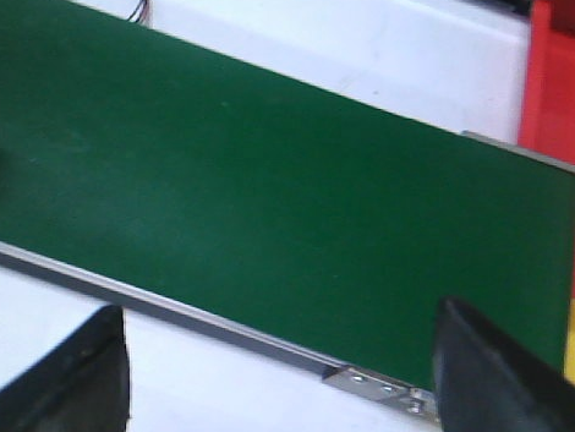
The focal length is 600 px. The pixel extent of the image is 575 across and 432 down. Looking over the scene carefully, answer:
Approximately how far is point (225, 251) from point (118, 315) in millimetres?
202

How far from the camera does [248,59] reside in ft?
1.398

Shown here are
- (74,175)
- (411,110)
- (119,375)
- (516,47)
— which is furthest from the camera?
(516,47)

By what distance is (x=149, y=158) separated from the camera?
1.046ft

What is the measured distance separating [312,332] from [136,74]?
0.560ft

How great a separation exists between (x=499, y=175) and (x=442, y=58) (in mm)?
143

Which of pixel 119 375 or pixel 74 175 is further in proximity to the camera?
pixel 74 175

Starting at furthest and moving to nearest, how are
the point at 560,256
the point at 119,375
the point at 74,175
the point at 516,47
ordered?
1. the point at 516,47
2. the point at 560,256
3. the point at 74,175
4. the point at 119,375

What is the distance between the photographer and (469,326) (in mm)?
100

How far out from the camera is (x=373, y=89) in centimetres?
43.4

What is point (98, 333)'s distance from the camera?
0.323ft

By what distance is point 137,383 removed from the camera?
34.6 centimetres

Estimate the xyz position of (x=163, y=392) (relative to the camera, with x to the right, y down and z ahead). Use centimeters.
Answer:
(-7.0, 9.9, 34.7)

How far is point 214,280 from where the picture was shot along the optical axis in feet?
0.992

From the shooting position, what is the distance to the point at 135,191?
1.022ft

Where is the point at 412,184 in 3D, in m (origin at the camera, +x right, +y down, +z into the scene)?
(0.070, -0.018, 0.337)

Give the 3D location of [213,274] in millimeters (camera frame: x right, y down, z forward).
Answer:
(-37, 29, 304)

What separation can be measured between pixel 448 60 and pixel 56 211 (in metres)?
0.303

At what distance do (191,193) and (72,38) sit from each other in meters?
0.115

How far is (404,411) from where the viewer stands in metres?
0.363

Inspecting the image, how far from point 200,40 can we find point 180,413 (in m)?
0.248

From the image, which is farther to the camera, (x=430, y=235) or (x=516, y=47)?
(x=516, y=47)

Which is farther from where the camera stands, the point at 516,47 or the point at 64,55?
the point at 516,47
